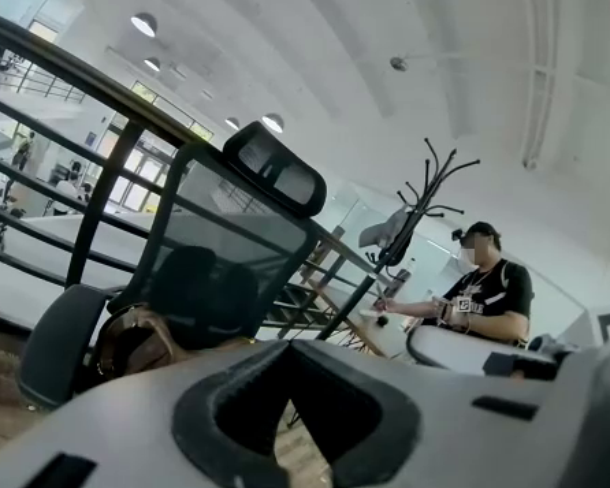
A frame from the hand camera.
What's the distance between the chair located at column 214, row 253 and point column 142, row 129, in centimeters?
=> 45.4 cm.
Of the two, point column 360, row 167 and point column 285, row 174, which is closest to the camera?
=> Point column 285, row 174.
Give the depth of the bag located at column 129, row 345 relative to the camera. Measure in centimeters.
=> 33.1 cm.
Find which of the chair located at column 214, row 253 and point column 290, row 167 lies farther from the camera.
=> Point column 290, row 167.
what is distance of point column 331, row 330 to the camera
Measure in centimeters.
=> 95.5 cm.
